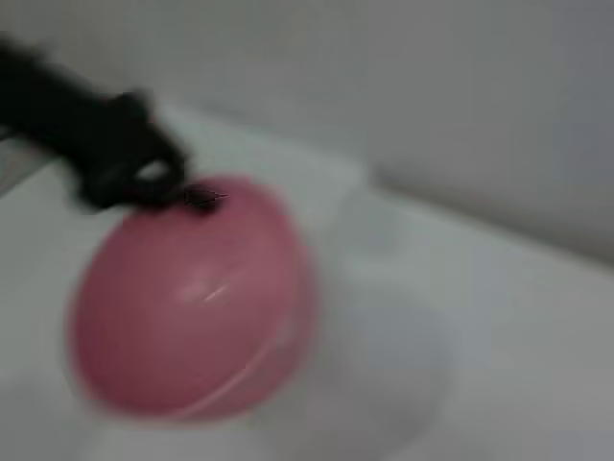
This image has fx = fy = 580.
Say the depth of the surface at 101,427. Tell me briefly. Looks like 0.436 meters.
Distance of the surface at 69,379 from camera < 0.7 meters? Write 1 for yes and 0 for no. 1
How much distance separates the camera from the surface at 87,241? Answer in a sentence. Its depth is about 0.597 meters.
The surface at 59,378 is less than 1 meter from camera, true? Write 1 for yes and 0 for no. 1
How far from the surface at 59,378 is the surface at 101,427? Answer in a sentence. That's roughly 0.069 meters.
